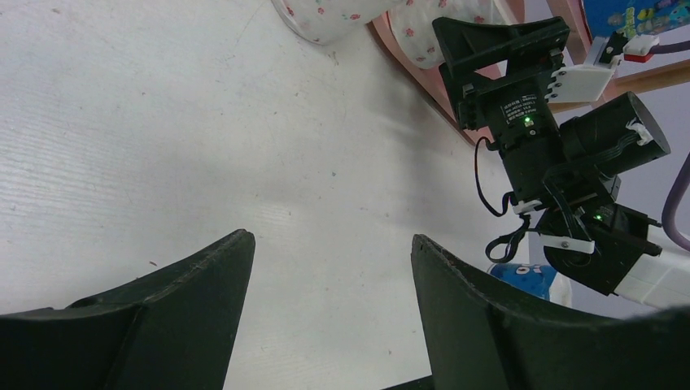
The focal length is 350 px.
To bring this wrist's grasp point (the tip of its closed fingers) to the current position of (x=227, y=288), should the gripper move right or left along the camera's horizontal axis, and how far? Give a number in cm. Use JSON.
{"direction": "left", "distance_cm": 3.4}

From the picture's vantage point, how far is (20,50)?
198 mm

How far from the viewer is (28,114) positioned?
0.198m

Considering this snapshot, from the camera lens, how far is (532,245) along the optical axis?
2.512 ft

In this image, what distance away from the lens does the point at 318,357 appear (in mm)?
327

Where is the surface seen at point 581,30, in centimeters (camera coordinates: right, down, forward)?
(24.6, -17.4, 35.8)

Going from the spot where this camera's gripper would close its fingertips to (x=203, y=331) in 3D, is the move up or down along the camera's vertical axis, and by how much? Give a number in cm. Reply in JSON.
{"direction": "down", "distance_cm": 2.0}

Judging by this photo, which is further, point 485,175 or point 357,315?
point 485,175

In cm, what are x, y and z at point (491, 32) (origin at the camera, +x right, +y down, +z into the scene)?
(14.7, -16.5, 34.6)

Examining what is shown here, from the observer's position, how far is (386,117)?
0.433 m

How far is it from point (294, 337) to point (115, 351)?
0.878 feet

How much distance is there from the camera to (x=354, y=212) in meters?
0.379

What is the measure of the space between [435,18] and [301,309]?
33.3cm

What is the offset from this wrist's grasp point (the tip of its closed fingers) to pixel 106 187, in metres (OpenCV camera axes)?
(-0.145, -0.025, 0.072)

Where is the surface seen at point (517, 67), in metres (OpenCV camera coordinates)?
(0.173, -0.132, 0.346)

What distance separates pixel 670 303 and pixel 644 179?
0.496 m

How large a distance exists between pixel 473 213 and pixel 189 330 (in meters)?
0.546

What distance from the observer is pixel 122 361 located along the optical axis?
6.3 cm

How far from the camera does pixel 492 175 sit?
63.9 centimetres

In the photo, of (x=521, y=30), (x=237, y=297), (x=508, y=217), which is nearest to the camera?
(x=237, y=297)

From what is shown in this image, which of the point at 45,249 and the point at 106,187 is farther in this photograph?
the point at 106,187

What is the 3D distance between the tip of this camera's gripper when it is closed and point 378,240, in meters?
0.258

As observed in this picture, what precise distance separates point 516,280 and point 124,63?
56.3 centimetres

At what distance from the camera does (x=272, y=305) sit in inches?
11.72

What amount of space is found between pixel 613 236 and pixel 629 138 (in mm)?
80

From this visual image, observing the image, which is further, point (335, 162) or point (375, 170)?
point (375, 170)

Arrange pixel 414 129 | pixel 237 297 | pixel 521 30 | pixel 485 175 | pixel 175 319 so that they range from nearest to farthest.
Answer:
pixel 175 319 → pixel 237 297 → pixel 521 30 → pixel 414 129 → pixel 485 175
